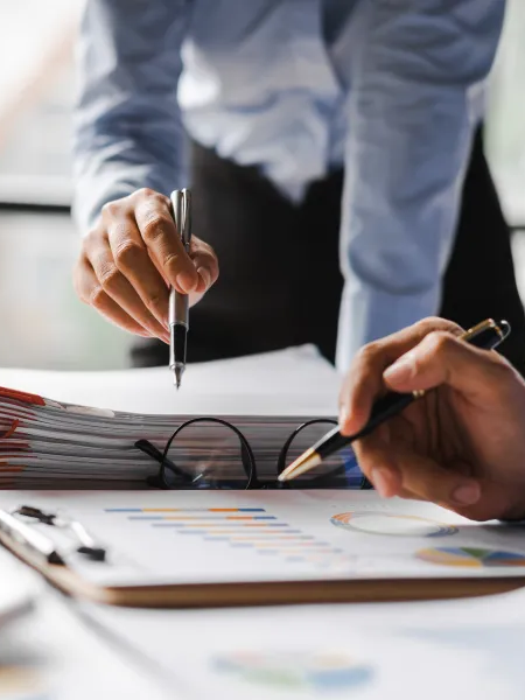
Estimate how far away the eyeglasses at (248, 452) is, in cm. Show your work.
Edge pixels: (135, 448), (335, 422)
Actual span ≈ 17.5 cm
Span in pixels = √((335 - 135)² + (448 - 422)²) = 202 px
Focal length ≈ 1110 px
Distance = focal length × actual span / span in pixels = 1110 × 17.5 / 202 = 96.2 cm
